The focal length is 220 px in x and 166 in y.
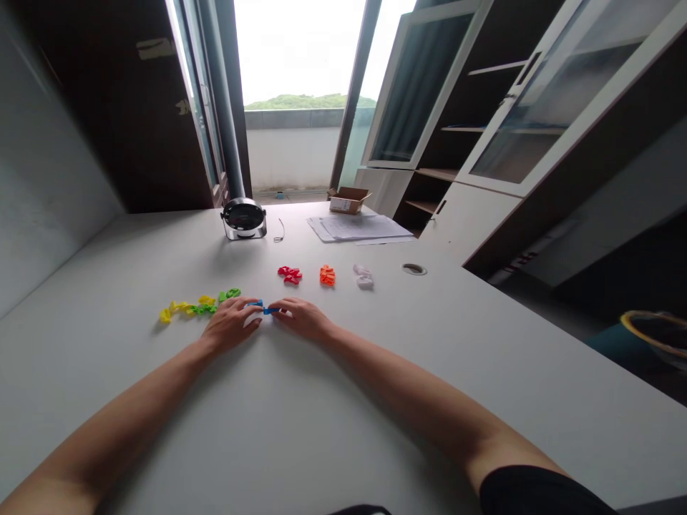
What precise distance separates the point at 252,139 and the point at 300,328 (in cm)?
290.4

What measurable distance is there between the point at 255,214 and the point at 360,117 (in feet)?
5.93

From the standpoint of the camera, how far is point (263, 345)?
0.41 m

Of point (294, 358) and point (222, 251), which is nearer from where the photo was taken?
point (294, 358)

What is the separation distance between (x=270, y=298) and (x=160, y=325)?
26.5 cm

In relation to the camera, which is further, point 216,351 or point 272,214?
point 272,214

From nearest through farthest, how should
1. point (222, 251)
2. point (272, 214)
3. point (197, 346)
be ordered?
point (197, 346)
point (222, 251)
point (272, 214)

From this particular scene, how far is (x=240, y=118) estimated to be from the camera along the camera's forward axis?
57.76 inches

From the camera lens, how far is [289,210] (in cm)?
102.2

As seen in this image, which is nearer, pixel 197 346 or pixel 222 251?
pixel 197 346

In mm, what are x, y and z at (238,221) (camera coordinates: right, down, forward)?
(-331, -155, 654)

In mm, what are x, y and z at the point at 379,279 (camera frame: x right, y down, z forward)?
(87, 78, 669)

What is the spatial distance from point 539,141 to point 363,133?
133.0 centimetres

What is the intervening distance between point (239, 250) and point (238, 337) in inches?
16.23

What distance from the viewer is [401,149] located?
2.04 metres

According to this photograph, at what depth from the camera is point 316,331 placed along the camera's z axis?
424 millimetres

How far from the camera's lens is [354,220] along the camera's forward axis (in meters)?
0.99

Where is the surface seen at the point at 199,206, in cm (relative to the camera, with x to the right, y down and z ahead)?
(-68.7, -33.9, 93.4)

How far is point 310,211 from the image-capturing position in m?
1.05

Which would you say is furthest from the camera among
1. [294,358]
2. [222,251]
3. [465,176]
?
[465,176]

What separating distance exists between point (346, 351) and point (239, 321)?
0.663 ft

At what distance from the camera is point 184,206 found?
36.03 inches

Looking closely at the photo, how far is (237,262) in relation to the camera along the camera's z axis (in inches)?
24.84
